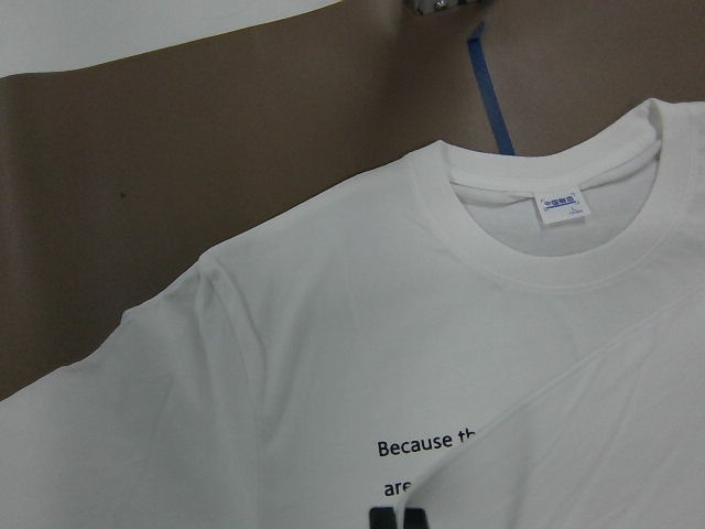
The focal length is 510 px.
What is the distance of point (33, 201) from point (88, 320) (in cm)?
10.5

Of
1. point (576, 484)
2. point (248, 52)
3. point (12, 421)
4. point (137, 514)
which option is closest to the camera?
point (576, 484)

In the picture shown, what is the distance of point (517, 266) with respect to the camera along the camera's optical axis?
1.109ft

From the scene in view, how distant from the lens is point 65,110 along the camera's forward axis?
39.6cm

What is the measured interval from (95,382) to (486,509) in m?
0.259

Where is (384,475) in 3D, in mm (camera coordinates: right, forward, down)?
(19, 309, 129)

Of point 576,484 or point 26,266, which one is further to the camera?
point 26,266

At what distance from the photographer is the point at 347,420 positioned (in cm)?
32.0

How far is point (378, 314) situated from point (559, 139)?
0.178m

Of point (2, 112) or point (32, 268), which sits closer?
point (32, 268)

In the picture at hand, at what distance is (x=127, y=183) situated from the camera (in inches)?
14.81

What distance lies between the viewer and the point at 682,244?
1.094ft

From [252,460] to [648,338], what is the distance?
0.851 feet

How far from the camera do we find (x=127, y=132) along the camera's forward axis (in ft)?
1.270

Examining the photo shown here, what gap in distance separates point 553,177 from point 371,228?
130mm

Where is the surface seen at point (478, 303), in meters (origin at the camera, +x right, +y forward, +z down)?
(0.082, 0.333, 0.027)

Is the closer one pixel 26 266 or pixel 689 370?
pixel 689 370

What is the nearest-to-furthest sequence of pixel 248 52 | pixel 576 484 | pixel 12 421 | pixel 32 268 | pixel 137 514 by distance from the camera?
pixel 576 484 → pixel 137 514 → pixel 12 421 → pixel 32 268 → pixel 248 52

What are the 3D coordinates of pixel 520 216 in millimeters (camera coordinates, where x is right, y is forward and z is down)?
(113, 346, -31)

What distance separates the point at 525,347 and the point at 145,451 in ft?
0.826

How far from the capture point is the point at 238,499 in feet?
1.028

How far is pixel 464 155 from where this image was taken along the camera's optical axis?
0.360 metres

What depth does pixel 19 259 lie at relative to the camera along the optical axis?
1.204ft
